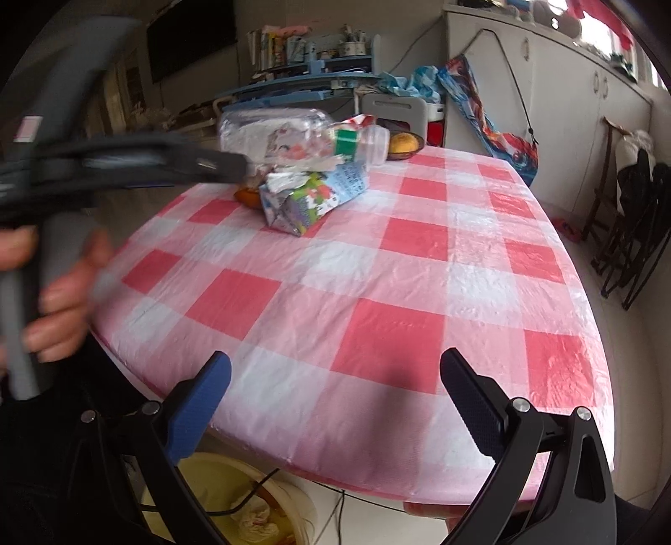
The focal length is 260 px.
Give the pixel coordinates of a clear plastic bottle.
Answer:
(294, 134)

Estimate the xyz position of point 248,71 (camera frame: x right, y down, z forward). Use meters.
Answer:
(-0.608, -1.447, 1.265)

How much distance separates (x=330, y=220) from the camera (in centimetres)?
24.3

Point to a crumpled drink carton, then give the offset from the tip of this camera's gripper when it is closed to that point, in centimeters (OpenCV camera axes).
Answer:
(315,197), offset (-1.9, -10.8, 8.5)

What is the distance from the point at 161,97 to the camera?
1.57m

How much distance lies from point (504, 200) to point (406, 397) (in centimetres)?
28.2

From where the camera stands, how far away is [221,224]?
0.26m

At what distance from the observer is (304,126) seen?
0.634ft

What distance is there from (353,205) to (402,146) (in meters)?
0.17

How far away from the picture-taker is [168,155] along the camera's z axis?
83 mm

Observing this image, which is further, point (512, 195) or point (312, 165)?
point (512, 195)

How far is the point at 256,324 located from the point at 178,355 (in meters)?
0.06

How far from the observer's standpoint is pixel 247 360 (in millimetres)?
139

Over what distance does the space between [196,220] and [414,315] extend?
10.18 inches

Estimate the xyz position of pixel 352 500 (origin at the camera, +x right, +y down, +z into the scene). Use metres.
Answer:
(0.032, 0.434, 0.369)

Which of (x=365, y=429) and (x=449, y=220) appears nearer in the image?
(x=365, y=429)

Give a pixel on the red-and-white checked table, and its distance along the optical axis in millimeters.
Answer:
(411, 268), 188 millimeters

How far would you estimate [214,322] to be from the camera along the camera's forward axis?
0.526ft

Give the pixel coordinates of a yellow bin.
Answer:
[235,503]

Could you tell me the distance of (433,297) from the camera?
0.540 feet

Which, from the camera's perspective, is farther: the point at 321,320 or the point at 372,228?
the point at 372,228
